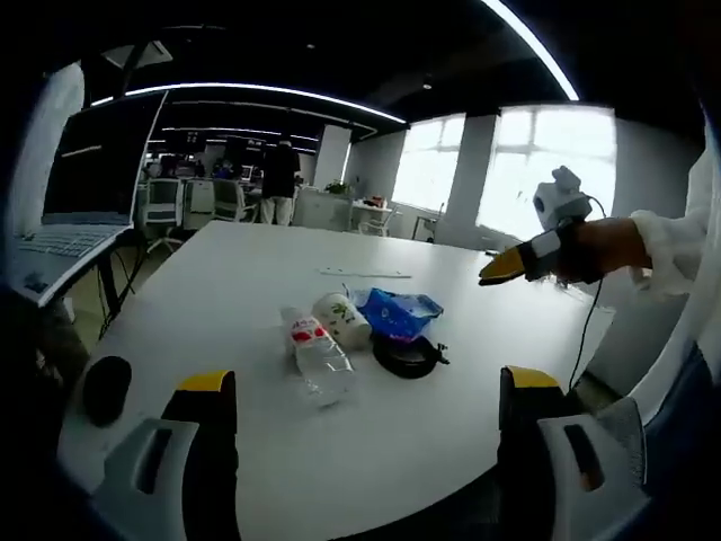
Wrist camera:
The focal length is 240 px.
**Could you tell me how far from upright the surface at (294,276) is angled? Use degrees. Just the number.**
90

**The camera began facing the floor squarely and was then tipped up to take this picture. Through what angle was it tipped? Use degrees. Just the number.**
71

